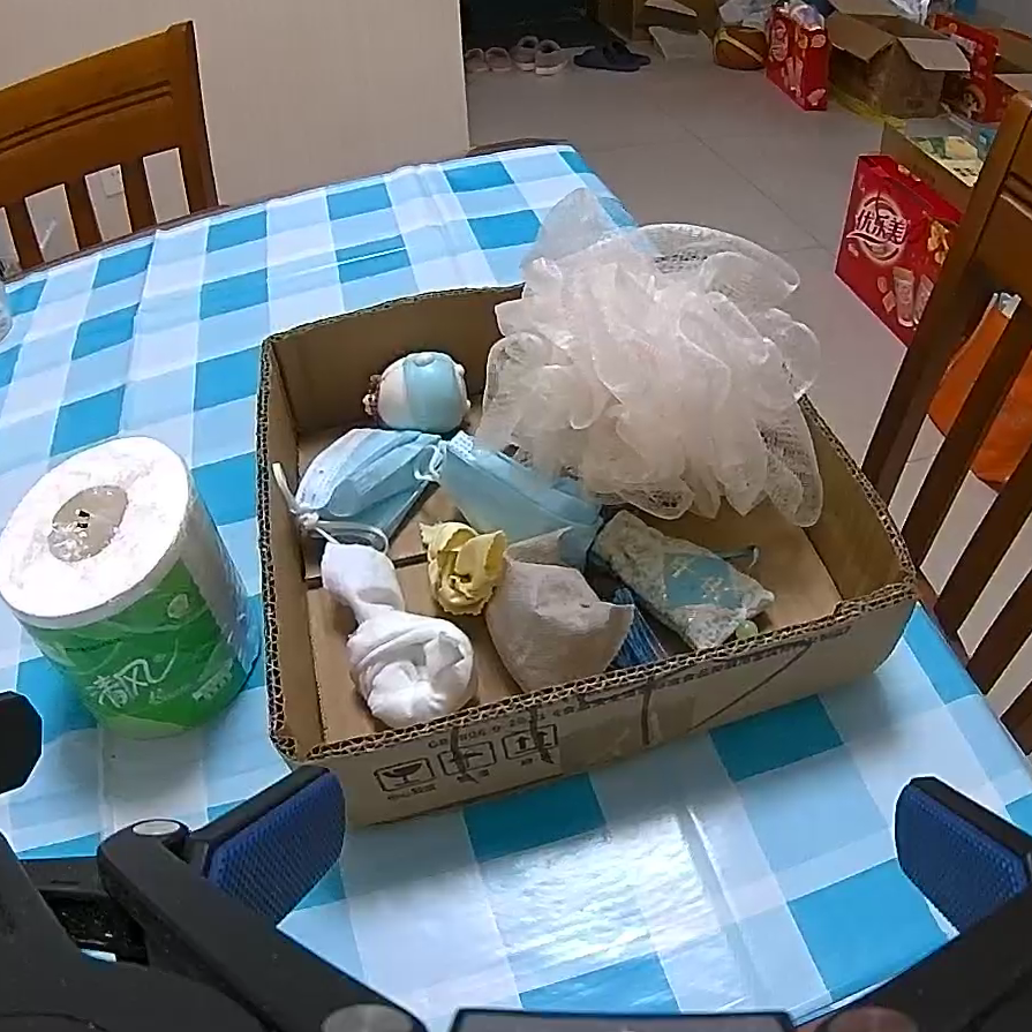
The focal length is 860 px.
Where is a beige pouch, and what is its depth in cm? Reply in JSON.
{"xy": [550, 622], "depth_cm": 32.0}
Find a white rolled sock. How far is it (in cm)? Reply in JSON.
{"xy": [406, 662], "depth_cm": 33.6}
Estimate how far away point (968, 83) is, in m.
2.729
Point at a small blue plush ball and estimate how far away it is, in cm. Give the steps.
Pixel: (423, 391)
Edge pixels: (415, 430), (425, 350)
Size in the image = √((425 - 415)² + (430 - 350)²) = 81 px
Actual size ≈ 4.2 cm
Distance = focal length × actual size / size in the image = 860 × 4.2 / 81 = 44.6 cm
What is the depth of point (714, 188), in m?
2.246
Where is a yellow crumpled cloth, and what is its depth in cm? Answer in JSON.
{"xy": [464, 564], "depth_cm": 35.9}
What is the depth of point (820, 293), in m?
1.906
